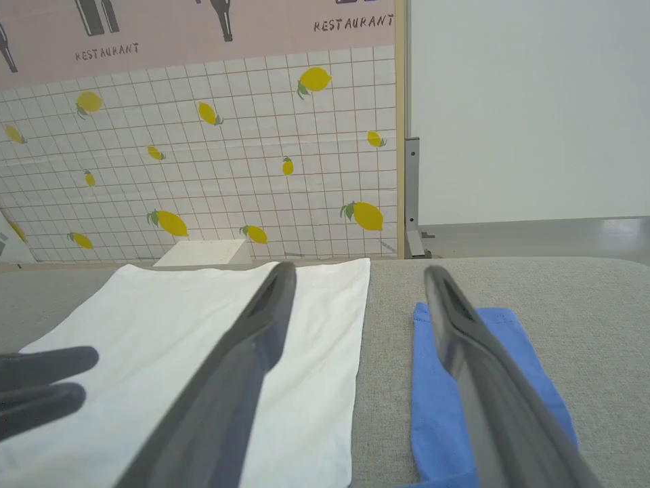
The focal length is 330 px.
**Say the depth of the point at (426, 430).**
Roughly 22.2 cm.

**Which is closer: the tiled lemon-print partition near (185, 156), the garment near (185, 326)?**
the garment

**Give me the range from the camera to the point at (480, 170).**
Approximately 99.4 cm.

**What's farther from the viewpoint: the point at (93, 413) or the point at (474, 163)?**
I'd go with the point at (474, 163).

**Which is the closer of the two, the point at (427, 238) or the point at (214, 174)?**
The point at (214, 174) is closest.

**What distance separates the point at (57, 236) from the camera?**
Maybe 115.6 cm.

